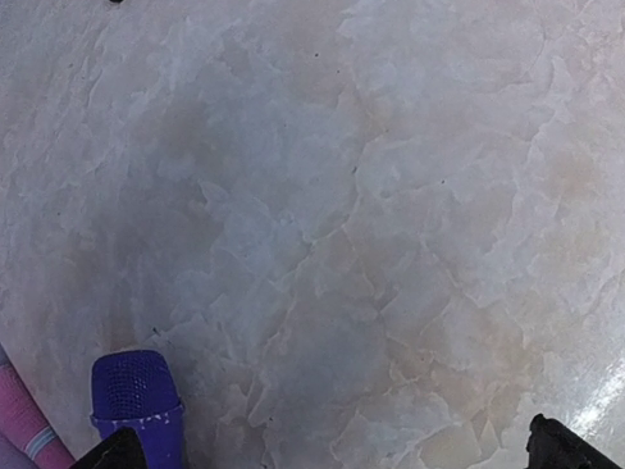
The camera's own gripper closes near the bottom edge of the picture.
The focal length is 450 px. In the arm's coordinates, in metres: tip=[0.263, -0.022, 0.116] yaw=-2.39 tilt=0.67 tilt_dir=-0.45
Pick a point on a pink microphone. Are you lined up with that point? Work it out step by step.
Pink microphone: pixel (13, 409)
Where the gripper would land, going straight down: (402, 377)
Error right in the image ≈ -0.267 m
Error up in the image ≈ -0.045 m
Image right, in the arm's axes = (cos(yaw), sin(yaw)) = (cos(-2.39), sin(-2.39)) = (-0.731, -0.683)
Image up, in the arm's axes = (-sin(yaw), cos(yaw)) = (0.683, -0.731)
Move = error right × image right + error up × image up = -0.267 × (-0.731, -0.683) + (-0.045) × (0.683, -0.731) = (0.164, 0.215) m
Target = tip + move = (0.263, -0.022) + (0.164, 0.215) = (0.427, 0.193) m
Distance to move = √(0.164² + 0.215²) = 0.270 m
Lined up (within 0.02 m)? 0.270 ≥ 0.02, so no
